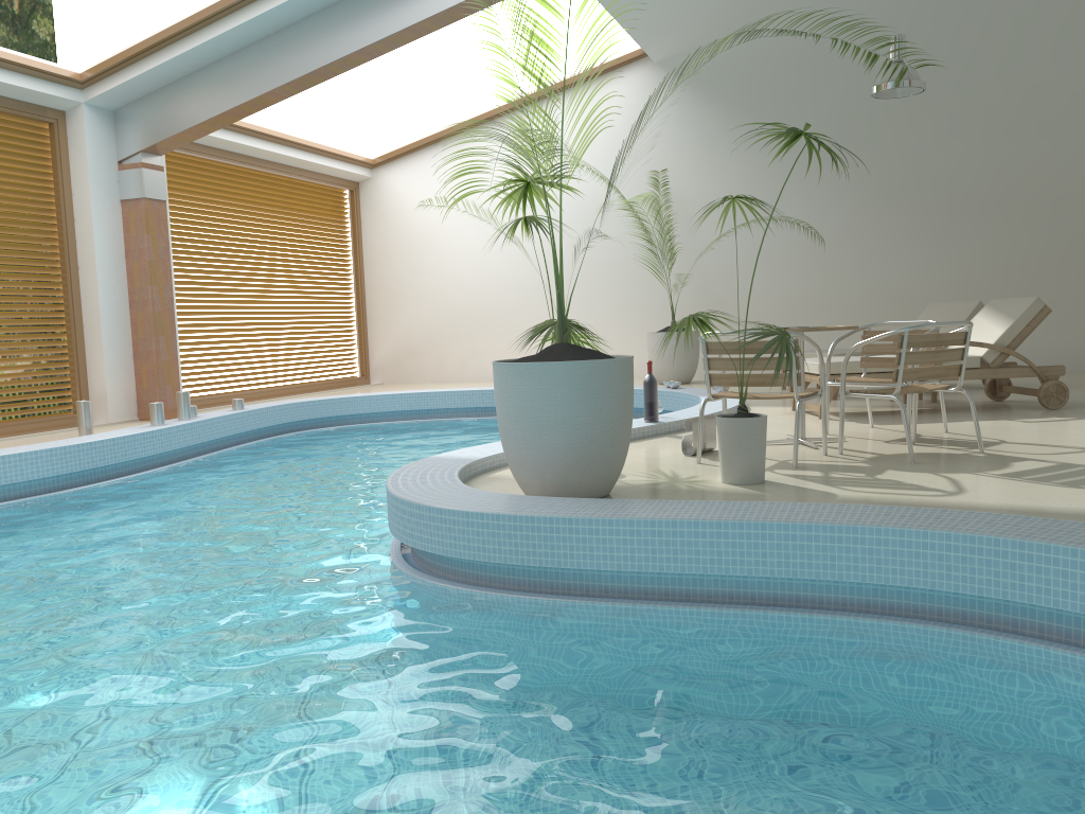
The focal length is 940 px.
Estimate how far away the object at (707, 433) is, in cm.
563.5
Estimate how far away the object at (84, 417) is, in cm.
793.4
